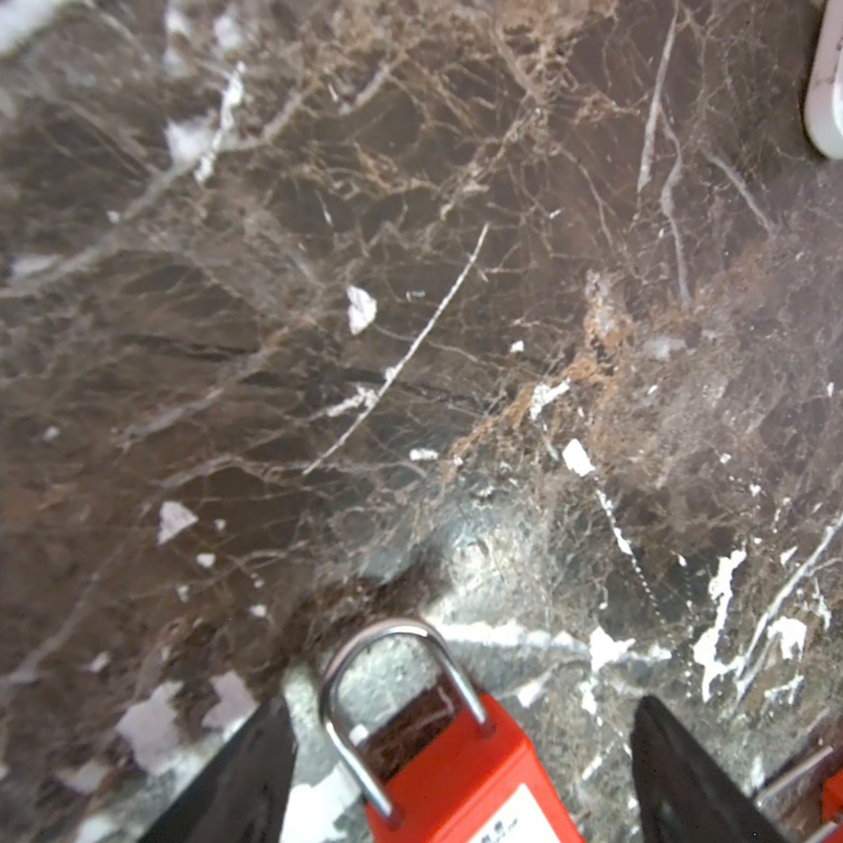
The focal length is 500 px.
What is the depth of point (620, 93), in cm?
12.7
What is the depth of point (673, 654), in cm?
16.3
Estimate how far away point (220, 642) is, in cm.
9.9
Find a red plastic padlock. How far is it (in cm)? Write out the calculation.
Position in the image: (469, 821)
Endpoints: (366, 810), (519, 728)
Size in pixels = √((519 - 366)² + (810 - 728)²) = 174 px
Actual size ≈ 3.7 cm
Depth = focal length × actual size / size in pixels = 500 × 3.7 / 174 = 10.6 cm
